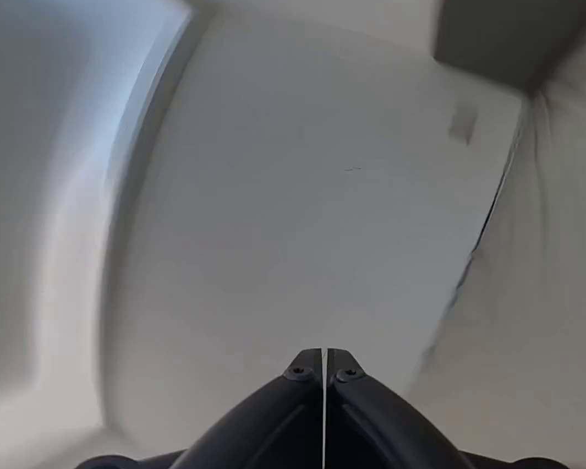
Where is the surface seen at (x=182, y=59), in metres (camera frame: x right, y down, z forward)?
(-0.695, -1.045, 1.638)

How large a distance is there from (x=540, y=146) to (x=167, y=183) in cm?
192.0

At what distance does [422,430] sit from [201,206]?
1778mm

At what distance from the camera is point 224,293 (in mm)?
1724

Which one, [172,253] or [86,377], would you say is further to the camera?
[86,377]

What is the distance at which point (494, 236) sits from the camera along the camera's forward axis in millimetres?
1120

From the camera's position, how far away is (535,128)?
90.8 cm

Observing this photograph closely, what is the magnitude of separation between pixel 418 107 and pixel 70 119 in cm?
183.0

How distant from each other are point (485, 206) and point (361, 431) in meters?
1.351

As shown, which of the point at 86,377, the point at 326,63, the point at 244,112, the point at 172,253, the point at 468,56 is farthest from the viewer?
the point at 86,377

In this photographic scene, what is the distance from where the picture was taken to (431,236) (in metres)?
1.262

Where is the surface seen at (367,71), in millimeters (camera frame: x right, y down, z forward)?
(335, -750, 1286)

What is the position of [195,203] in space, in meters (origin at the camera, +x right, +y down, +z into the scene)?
(-0.567, -0.171, 1.754)

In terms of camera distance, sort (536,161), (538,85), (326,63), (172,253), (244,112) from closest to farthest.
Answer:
(536,161) → (538,85) → (326,63) → (244,112) → (172,253)

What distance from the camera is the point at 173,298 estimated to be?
1895 millimetres

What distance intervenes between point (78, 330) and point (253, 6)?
8.146ft

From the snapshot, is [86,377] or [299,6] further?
[86,377]

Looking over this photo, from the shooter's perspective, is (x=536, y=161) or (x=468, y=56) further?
(x=468, y=56)

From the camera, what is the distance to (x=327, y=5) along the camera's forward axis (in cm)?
129.7

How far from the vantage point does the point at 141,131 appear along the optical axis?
1.782 m

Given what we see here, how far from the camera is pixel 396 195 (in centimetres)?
130.6

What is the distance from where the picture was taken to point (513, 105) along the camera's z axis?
104.1cm

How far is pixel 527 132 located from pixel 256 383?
6.151 ft
